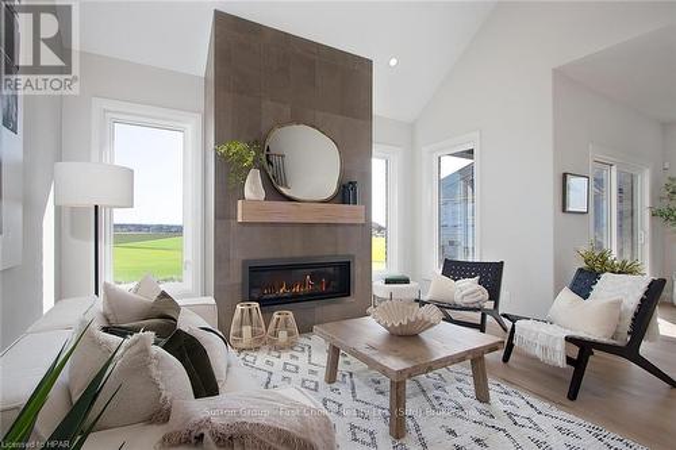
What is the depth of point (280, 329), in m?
3.105
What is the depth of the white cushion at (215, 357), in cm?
148.0
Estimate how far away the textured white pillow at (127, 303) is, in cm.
161.6
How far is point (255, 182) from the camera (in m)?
3.121
